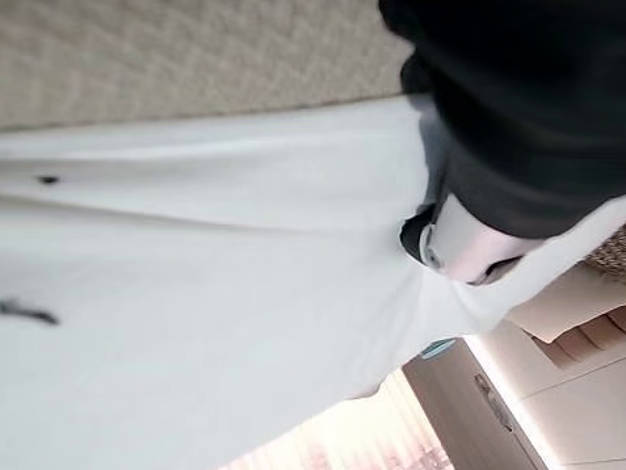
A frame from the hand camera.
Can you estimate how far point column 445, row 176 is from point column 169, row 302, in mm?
Looks like 108 mm.
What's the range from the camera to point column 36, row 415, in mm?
About 127 mm.
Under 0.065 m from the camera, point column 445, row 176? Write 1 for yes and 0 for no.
0
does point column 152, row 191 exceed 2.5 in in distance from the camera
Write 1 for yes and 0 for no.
1
